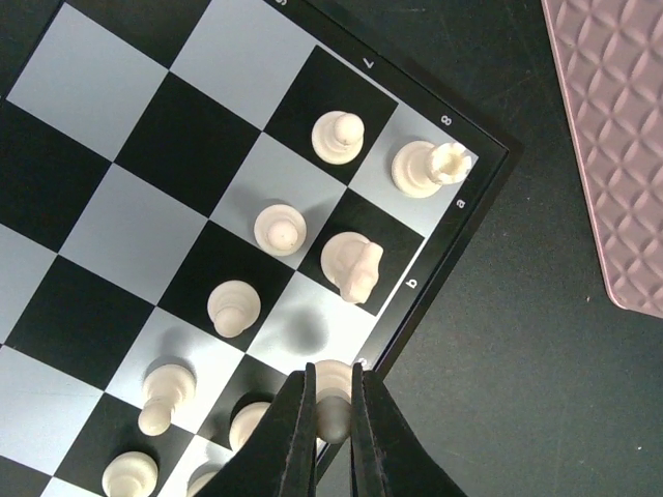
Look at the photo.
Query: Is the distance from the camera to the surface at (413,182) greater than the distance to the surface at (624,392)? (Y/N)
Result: N
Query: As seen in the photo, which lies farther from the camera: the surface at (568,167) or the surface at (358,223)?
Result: The surface at (568,167)
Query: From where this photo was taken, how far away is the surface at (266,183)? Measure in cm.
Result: 12.6 cm
